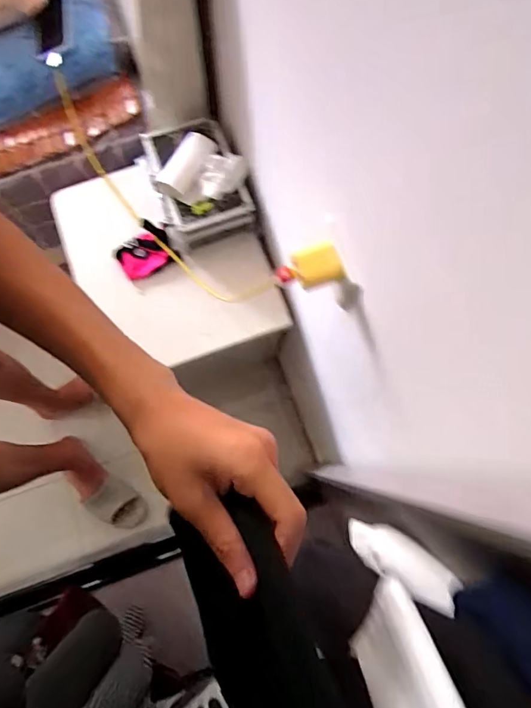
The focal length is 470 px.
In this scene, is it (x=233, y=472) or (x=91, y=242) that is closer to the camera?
(x=233, y=472)

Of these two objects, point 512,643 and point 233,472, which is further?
point 512,643

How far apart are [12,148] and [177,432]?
2.973 feet

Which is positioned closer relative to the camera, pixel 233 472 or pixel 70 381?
pixel 233 472

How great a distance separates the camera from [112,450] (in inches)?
50.12

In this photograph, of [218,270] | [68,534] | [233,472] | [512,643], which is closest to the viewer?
[233,472]

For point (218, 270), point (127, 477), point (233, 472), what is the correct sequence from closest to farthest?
point (233, 472) → point (218, 270) → point (127, 477)

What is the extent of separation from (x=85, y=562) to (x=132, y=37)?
1.14 metres

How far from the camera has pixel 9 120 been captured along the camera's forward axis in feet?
2.95

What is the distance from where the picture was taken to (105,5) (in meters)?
0.86

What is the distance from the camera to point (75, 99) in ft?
3.01

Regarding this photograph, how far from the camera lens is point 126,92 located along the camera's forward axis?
0.90 meters

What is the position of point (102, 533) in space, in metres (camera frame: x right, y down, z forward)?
(-0.403, 0.439, 1.162)

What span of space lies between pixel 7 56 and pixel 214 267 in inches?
22.67

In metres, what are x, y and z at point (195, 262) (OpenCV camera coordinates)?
(-0.139, -0.179, 0.896)

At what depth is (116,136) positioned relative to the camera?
2.958 ft

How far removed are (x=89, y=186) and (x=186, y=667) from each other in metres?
1.06

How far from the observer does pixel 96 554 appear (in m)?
1.12

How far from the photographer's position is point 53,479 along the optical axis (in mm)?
1212

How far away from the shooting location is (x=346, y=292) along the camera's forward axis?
20.83 inches

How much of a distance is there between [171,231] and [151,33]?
36.8cm

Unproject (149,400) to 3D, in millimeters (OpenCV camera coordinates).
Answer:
(-79, 31, 315)

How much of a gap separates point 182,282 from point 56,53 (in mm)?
541
